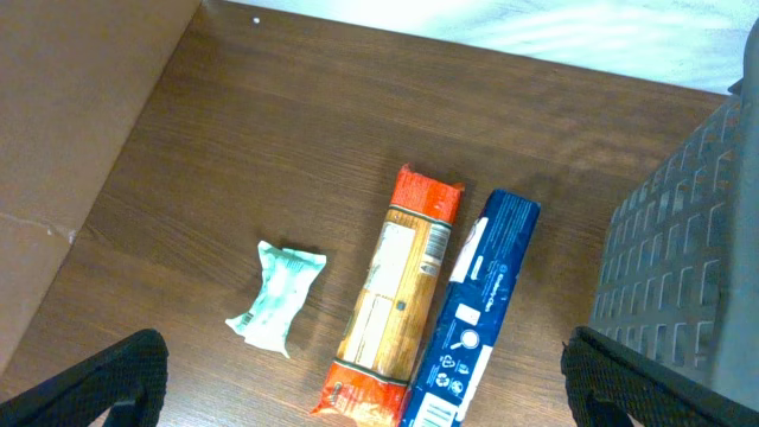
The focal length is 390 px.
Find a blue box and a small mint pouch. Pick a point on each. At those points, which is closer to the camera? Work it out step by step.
Blue box: at (480, 310), depth: about 37.9 cm
Small mint pouch: at (279, 298), depth: about 43.8 cm
Compare the depths: 37.9 < 43.8
Closer to the camera: blue box
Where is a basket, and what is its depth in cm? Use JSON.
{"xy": [670, 249], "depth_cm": 26.0}
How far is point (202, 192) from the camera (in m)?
0.525
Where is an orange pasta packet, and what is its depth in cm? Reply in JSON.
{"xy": [403, 291], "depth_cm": 42.8}
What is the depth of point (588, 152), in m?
0.486
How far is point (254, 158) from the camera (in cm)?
53.3
